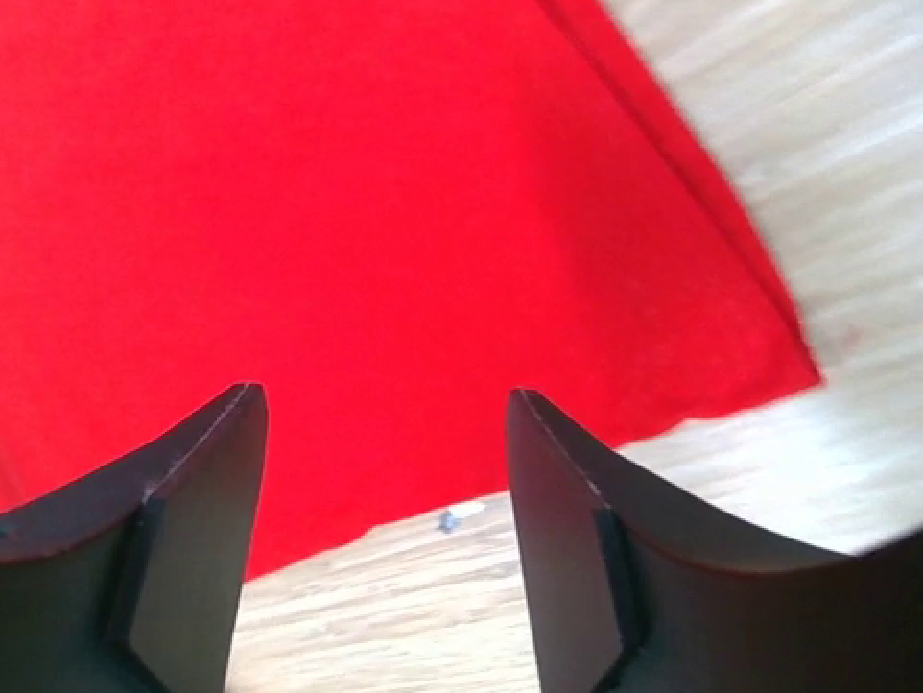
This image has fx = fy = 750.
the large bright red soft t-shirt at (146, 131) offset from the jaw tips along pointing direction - 22.2 centimeters.
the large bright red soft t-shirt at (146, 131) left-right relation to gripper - Left.
